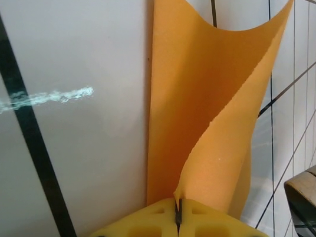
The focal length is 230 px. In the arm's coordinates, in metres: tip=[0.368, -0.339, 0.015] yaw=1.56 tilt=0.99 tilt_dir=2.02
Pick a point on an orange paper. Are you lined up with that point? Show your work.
Orange paper: at (205, 101)
Spot straight below the gripper: (162, 205)
Gap right in the image ~ 0.033 m
Gap up in the image ~ 0.045 m
Image right, in the arm's axes = (cos(yaw), sin(yaw)) = (cos(1.56), sin(1.56)) = (0.011, 1.000)
Image up, in the arm's axes = (-sin(yaw), cos(yaw)) = (-1.000, 0.011)
Move = gap right * image right + gap up * image up = 0.033 * (0.011, 1.000) + 0.045 * (-1.000, 0.011) = (-0.045, 0.033) m
Goal = tip + move = (0.368, -0.339) + (-0.045, 0.033) = (0.323, -0.306) m
Length of the move = sqrt((-0.045)**2 + 0.033**2) = 0.056 m
Lined up (within 0.02 m)? 0.056 >= 0.02, so no
